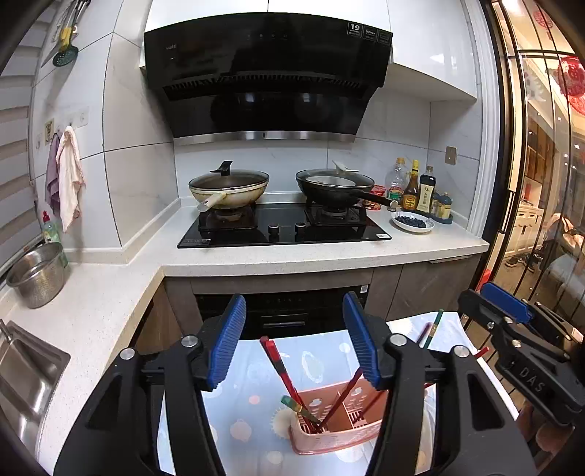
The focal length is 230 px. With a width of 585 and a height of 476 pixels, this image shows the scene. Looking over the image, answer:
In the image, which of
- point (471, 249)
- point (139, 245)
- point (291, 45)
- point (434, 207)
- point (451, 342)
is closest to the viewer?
point (451, 342)

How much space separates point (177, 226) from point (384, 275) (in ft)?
2.68

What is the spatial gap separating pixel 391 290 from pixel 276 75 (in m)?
0.88

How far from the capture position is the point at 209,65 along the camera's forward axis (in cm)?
56.0

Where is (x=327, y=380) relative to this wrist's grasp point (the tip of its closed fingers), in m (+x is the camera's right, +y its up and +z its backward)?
(0.064, -0.228, -0.220)

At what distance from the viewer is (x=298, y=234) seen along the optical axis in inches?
30.63

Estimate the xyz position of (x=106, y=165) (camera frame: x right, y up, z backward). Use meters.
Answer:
(-0.530, 0.204, -0.451)

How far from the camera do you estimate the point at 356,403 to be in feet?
0.85

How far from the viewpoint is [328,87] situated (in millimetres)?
754

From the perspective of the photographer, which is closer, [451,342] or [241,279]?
[451,342]

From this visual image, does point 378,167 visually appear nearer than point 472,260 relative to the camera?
No

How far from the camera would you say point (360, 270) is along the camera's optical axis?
69.3cm

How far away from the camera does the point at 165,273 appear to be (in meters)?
0.59

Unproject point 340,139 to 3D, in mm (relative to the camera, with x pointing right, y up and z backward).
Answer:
(230, 477, -1006)

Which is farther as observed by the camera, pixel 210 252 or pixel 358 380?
pixel 210 252

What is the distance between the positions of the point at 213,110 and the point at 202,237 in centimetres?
54.7

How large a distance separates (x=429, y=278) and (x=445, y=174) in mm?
646

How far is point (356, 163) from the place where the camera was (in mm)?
1118

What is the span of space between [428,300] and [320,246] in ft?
1.88

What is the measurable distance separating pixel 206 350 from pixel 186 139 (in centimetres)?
108.3

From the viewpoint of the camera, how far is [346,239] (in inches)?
29.92

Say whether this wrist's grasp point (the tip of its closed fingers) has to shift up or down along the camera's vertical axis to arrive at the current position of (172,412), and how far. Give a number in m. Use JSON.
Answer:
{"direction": "down", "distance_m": 0.018}

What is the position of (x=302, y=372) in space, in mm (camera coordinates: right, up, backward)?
(18, -252, -367)

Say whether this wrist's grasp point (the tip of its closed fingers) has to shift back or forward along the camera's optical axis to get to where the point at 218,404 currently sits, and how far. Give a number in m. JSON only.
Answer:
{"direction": "forward", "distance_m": 0.163}

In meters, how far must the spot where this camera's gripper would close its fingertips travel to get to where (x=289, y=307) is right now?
0.62

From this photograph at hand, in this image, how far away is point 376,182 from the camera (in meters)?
1.18

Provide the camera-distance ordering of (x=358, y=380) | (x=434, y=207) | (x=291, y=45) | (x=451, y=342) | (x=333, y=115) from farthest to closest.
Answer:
(x=434, y=207) → (x=333, y=115) → (x=291, y=45) → (x=451, y=342) → (x=358, y=380)
